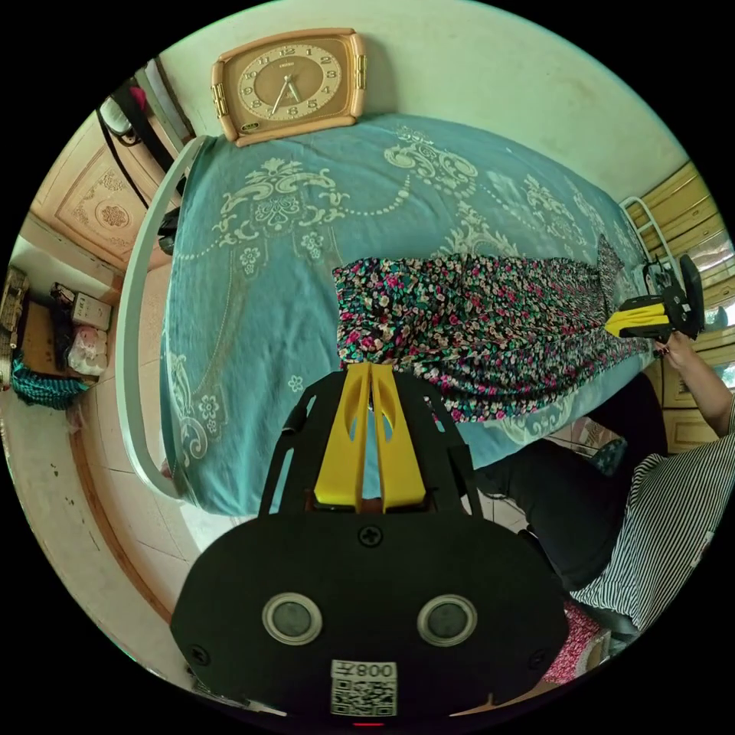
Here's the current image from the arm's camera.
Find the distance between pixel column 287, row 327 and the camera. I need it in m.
about 0.332 m
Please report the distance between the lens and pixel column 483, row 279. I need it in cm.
about 36.5 cm
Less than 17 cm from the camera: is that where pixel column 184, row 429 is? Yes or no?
no
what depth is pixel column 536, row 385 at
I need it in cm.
about 35.4 cm
